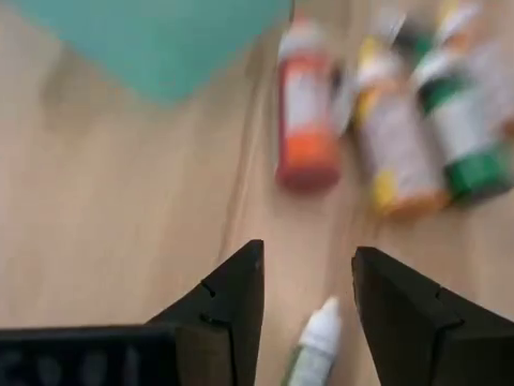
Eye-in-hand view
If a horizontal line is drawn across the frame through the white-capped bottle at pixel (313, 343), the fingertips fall above it.
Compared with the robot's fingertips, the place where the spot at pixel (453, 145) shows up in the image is higher.
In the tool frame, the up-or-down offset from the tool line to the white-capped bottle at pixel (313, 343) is 6.5 centimeters down.
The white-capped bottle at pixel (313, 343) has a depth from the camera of 16.2 centimeters.
